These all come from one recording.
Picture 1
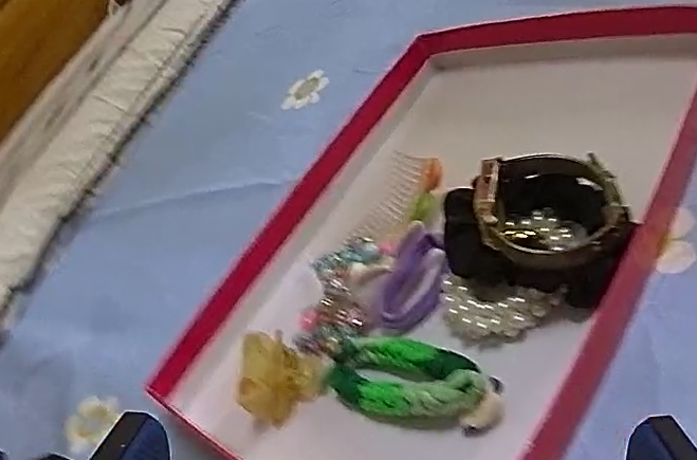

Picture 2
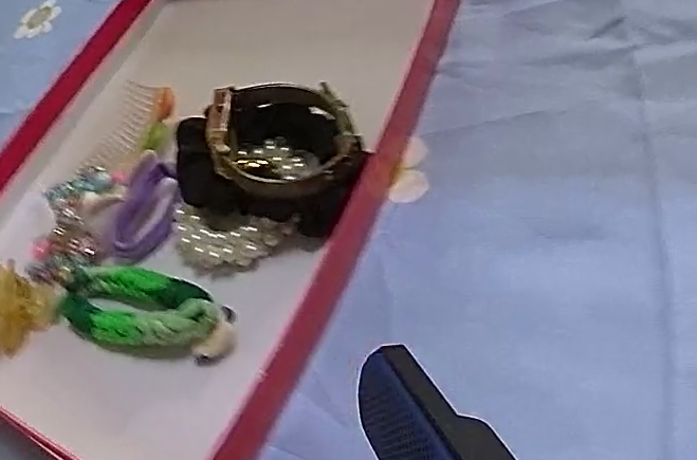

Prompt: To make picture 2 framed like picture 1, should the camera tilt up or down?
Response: up

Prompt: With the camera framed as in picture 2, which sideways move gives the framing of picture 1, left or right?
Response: left

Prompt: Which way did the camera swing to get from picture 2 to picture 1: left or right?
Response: left

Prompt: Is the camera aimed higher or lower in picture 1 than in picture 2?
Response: higher

